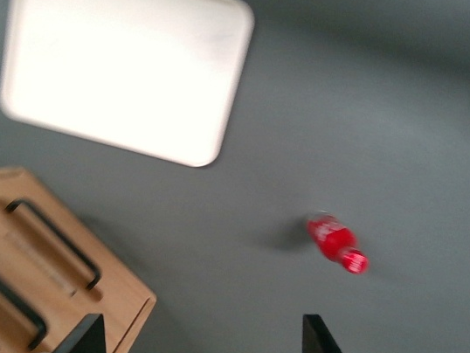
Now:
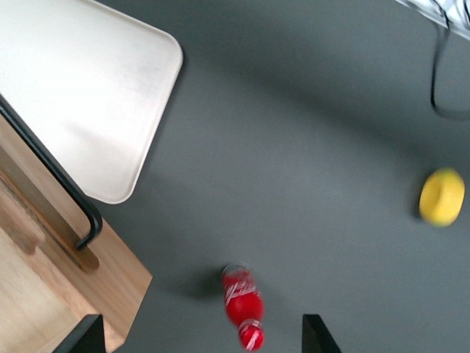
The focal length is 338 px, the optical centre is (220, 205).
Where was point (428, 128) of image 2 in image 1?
out of view
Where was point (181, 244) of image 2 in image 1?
[265, 197]
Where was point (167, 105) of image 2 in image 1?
[240, 67]
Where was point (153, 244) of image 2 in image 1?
[239, 200]
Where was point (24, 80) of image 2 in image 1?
[113, 63]
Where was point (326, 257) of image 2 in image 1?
[406, 196]
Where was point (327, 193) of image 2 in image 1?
[402, 133]
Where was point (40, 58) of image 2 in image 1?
[124, 41]
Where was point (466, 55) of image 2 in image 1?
out of view
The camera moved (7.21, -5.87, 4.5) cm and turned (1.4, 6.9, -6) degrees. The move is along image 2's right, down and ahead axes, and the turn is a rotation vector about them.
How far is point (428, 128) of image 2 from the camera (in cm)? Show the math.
In image 1: out of view, so can't triangulate
Depth ≈ 54.7 cm
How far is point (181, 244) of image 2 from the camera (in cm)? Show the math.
In image 1: (265, 197)
Lens distortion: small
With the camera's turn undone = (265, 197) rotated by (-1.4, -6.9, 6) degrees = (224, 208)
Parallax in x = 224 − 181 = 43 px
Pixels from centre = 224 − 220 = 4 px
Depth = (focal length × move right − pixels from centre × move ahead) ÷ parallax = (338 × 7.21 − 4 × 4.5) ÷ 43 = (2436.98 − 18) ÷ 43 = 2418.98 ÷ 43 = 56.3 cm
